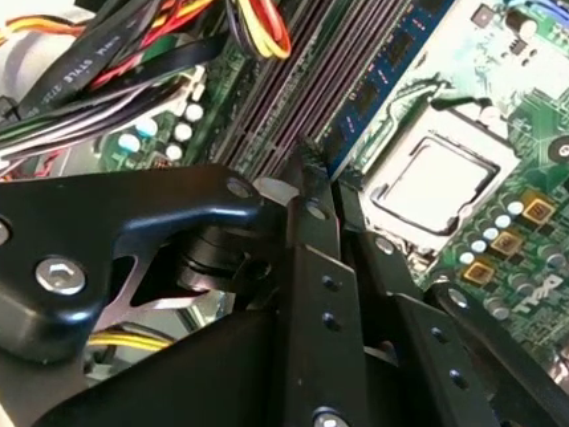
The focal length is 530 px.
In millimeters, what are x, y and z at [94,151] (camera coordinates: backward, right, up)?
(-209, -76, 25)

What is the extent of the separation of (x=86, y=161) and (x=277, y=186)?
0.352 feet

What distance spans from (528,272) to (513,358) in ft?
0.476

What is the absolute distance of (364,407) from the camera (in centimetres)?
7.0

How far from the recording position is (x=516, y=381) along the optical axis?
0.326 feet

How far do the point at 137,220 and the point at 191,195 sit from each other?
0.017 m

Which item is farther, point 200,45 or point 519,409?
point 200,45

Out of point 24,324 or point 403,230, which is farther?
point 403,230

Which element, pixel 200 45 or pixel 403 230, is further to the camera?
pixel 403 230

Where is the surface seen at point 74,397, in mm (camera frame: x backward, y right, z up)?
(-61, -25, -22)

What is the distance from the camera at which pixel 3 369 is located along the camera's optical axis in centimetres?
6.5

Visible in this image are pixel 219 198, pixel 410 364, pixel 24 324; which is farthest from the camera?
pixel 219 198

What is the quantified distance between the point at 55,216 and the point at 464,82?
15.4cm

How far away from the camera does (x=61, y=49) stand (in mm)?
195

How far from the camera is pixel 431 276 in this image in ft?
0.772

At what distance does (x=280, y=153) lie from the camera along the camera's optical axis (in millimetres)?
195

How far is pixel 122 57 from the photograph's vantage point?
0.125 m

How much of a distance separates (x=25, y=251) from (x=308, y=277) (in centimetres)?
4.5

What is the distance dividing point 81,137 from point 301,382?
0.310 ft

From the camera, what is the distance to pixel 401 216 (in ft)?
0.695

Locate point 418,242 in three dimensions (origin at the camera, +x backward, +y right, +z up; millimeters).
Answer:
(-218, 55, -12)

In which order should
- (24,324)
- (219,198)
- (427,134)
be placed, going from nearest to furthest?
(24,324)
(219,198)
(427,134)

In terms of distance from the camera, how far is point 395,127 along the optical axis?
193mm
